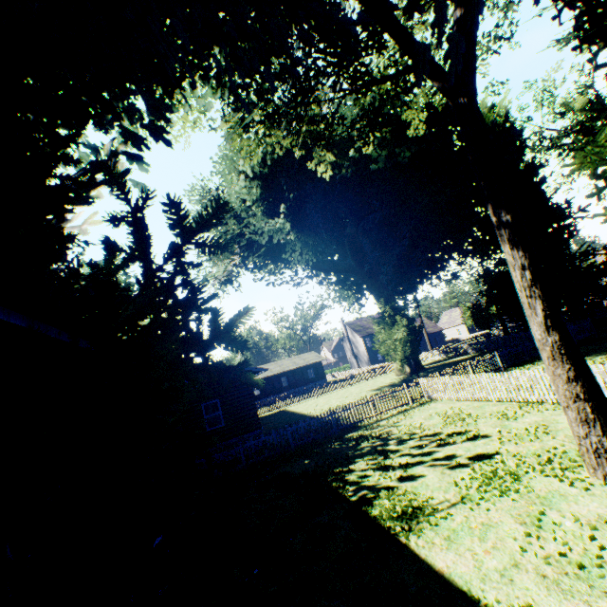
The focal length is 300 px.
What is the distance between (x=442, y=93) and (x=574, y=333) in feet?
78.8

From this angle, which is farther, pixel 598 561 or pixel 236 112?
pixel 236 112

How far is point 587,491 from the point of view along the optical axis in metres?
5.93

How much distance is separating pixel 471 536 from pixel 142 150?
8890 millimetres

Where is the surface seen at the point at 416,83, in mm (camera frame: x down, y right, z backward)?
(-2572, 1327, -3555)

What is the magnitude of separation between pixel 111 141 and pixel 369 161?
76.9 ft

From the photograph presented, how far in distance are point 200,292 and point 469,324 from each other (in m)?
74.2

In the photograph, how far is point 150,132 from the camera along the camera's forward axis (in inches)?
176

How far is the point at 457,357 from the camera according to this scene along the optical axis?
36.5 meters

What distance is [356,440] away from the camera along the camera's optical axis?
14031mm

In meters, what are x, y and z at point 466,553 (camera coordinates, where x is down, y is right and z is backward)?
(4.33, 2.82, -5.26)

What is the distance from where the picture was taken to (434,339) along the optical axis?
7262 cm

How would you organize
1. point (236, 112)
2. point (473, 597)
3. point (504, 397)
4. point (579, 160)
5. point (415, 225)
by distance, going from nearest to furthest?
point (473, 597) < point (236, 112) < point (579, 160) < point (504, 397) < point (415, 225)

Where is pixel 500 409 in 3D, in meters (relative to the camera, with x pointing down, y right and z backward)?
(4.35, 8.09, -12.48)

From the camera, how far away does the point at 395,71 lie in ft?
28.1

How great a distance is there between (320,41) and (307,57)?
6952mm

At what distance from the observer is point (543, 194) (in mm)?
28422

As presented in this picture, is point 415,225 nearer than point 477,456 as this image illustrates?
No

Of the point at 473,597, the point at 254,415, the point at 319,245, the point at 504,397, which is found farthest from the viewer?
the point at 319,245

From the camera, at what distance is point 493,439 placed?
9.69 m

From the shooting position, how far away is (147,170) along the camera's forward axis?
523 centimetres

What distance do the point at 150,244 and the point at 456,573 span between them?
656 cm

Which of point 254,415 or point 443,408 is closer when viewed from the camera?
point 443,408
